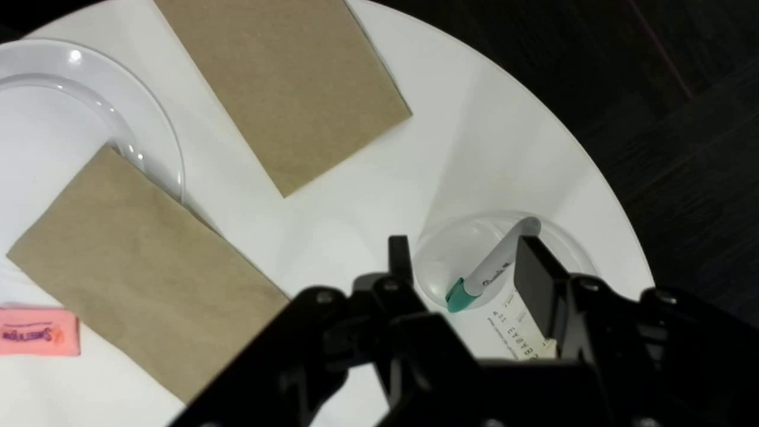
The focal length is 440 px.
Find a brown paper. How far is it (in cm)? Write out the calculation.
Pixel: (154, 280)
Endpoints: (100, 334), (195, 218)
Apparent span = √((195 - 100)² + (334 - 218)²) = 150 px
Physical span ≈ 10.4 cm
Distance = focal length · physical span / apparent span = 440 · 10.4 / 150 = 30.5 cm
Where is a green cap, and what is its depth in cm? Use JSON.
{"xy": [459, 298], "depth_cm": 26.8}
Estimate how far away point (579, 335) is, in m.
0.10
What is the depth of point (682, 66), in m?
1.01
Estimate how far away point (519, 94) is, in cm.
28.9
